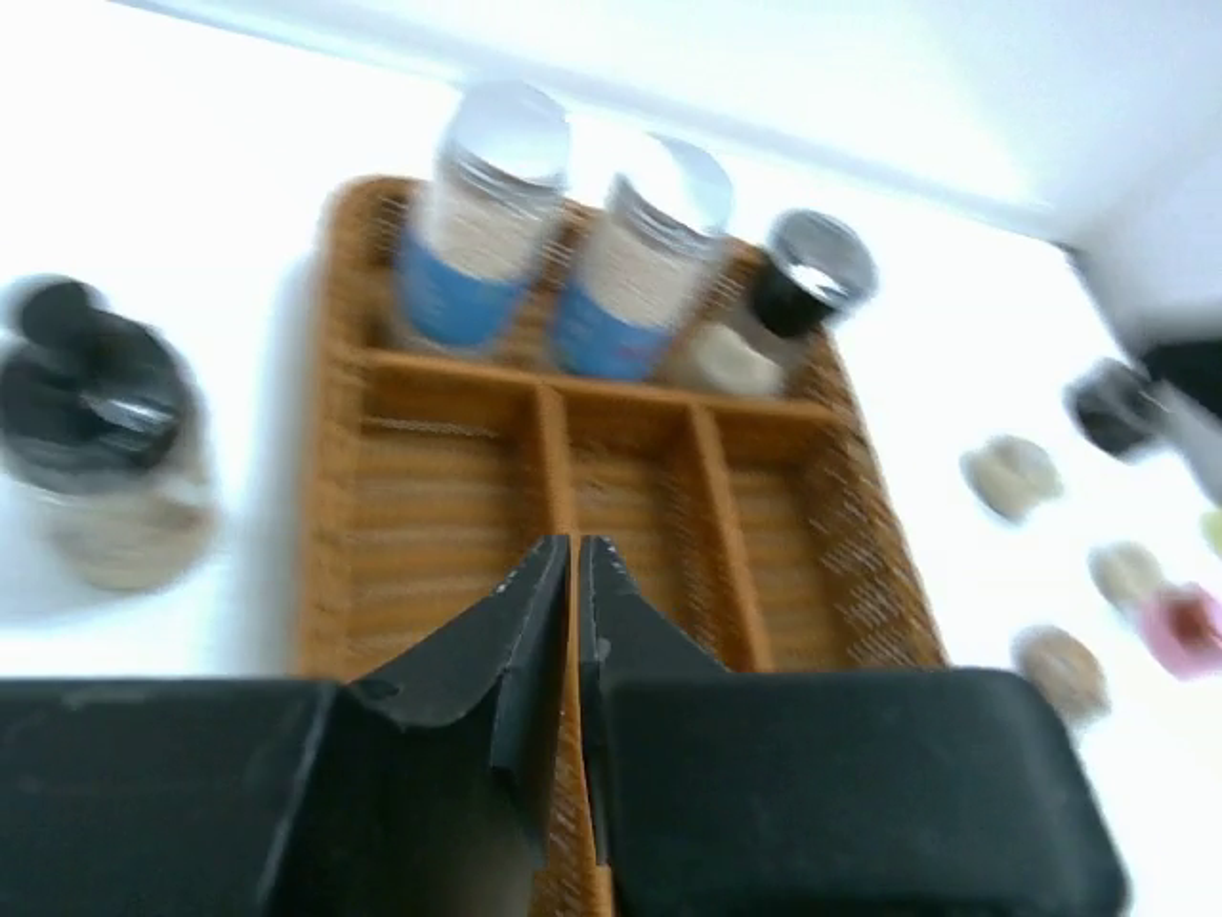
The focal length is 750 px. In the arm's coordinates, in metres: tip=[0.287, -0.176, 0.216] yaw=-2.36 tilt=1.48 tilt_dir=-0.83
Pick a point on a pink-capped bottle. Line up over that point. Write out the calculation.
Pink-capped bottle: at (1184, 625)
Where the gripper would land: (404, 764)
Gap right in the picture ≈ 0.374 m
Gap up in the picture ≈ 0.076 m
Picture right, in the arm's axes = (cos(yaw), sin(yaw)) = (cos(-2.36), sin(-2.36)) = (-0.710, -0.704)
Picture up, in the arm's axes = (-sin(yaw), cos(yaw)) = (0.704, -0.710)
Move = gap right * picture right + gap up * picture up = 0.374 * (-0.710, -0.704) + 0.076 * (0.704, -0.710) = (-0.212, -0.317) m
Target = tip + move = (0.287, -0.176) + (-0.212, -0.317) = (0.075, -0.493) m
Distance to move = sqrt((-0.212)^2 + (-0.317)^2) = 0.381 m
Already lined up (within 0.02 m)? 0.381 >= 0.02, so no
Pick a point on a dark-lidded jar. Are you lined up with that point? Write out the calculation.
Dark-lidded jar: at (96, 451)
Where the gripper would land: (404, 764)
Gap right in the picture ≈ -0.118 m
Gap up in the picture ≈ 0.060 m
Picture right, in the arm's axes = (cos(yaw), sin(yaw)) = (cos(-2.36), sin(-2.36)) = (-0.710, -0.704)
Picture up, in the arm's axes = (-sin(yaw), cos(yaw)) = (0.704, -0.710)
Move = gap right * picture right + gap up * picture up = -0.118 * (-0.710, -0.704) + 0.060 * (0.704, -0.710) = (0.126, 0.040) m
Target = tip + move = (0.287, -0.176) + (0.126, 0.040) = (0.413, -0.136) m
Distance to move = sqrt(0.126^2 + 0.040^2) = 0.132 m
Lined up (within 0.02 m)? 0.132 >= 0.02, so no
